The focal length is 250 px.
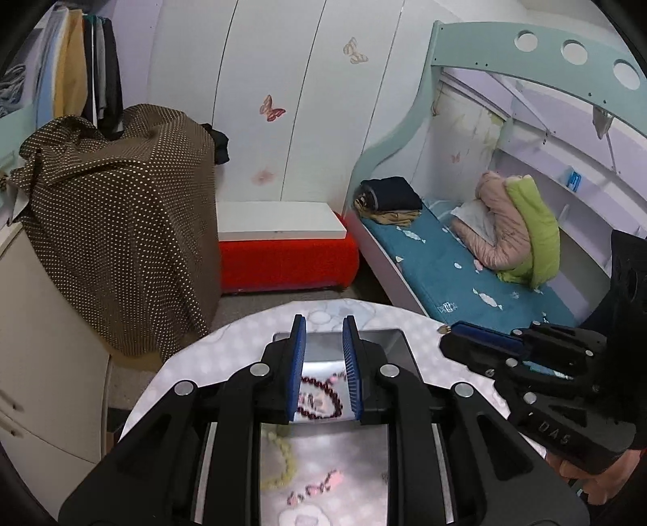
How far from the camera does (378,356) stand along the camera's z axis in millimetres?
91

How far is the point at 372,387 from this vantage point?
75 millimetres

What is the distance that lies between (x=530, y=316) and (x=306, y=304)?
1177 mm

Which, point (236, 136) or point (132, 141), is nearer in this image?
point (132, 141)

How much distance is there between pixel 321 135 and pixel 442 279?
0.896m

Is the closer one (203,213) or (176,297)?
(176,297)

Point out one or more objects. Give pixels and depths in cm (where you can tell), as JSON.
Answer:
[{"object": "tin", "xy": [388, 338], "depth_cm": 26.8}, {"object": "pale yellow-green bead string", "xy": [286, 455]}, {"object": "patterned round table", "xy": [194, 364], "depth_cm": 24.5}]

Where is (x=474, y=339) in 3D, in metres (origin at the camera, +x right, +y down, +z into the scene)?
(0.091, 0.048, 0.124)

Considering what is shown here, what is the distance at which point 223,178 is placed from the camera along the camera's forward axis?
1.134 metres

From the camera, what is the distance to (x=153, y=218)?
0.424m

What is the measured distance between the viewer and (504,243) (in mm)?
1024

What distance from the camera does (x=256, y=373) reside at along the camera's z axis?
7.7 centimetres

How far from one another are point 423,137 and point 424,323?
130.9 centimetres

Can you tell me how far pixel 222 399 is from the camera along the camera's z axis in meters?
0.062

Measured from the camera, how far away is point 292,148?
3.777ft

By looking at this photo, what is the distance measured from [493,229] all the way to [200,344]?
140.4 centimetres

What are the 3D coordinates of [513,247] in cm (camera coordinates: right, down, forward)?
(95.1, -6.8, 98.3)

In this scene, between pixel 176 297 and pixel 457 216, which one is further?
pixel 457 216
